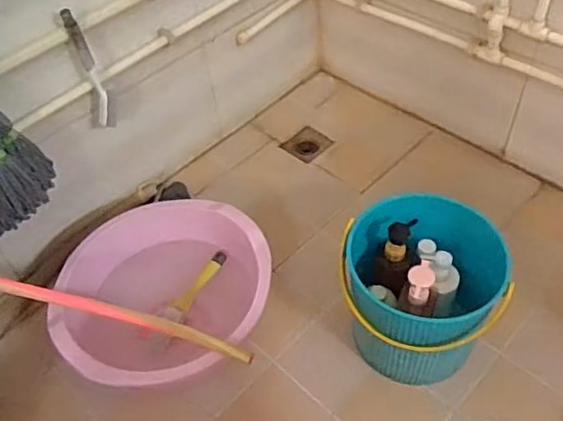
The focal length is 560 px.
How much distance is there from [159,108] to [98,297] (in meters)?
0.441

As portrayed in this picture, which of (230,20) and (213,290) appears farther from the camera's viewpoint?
(230,20)

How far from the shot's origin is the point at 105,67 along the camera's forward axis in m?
1.076

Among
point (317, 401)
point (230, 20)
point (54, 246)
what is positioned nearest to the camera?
point (317, 401)

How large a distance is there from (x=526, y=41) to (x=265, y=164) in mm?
661

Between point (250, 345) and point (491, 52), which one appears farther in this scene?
point (491, 52)

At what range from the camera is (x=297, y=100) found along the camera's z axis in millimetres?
1564

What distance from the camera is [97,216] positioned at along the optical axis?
4.070ft

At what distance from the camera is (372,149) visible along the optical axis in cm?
143.0

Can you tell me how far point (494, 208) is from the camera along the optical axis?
1.254 meters

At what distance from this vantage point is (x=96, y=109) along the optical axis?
3.689 ft

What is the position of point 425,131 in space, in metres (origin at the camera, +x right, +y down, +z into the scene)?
(0.366, -0.200, 1.426)

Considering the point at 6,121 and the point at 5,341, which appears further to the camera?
the point at 5,341

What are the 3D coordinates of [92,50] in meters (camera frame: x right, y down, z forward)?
(-0.350, -0.297, 1.039)

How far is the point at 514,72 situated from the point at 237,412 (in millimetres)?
913

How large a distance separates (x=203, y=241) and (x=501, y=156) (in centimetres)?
76.8

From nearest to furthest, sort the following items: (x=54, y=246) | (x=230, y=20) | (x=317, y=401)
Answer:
(x=317, y=401) → (x=54, y=246) → (x=230, y=20)

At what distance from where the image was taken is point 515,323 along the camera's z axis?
3.506ft

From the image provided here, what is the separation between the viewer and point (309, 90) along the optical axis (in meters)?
1.584

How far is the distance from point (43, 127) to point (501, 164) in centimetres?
102.2

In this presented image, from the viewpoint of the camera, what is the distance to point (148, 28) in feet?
3.727

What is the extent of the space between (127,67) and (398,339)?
0.737 m

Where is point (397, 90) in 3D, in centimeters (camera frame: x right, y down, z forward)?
(30.9, -32.0, 149.6)
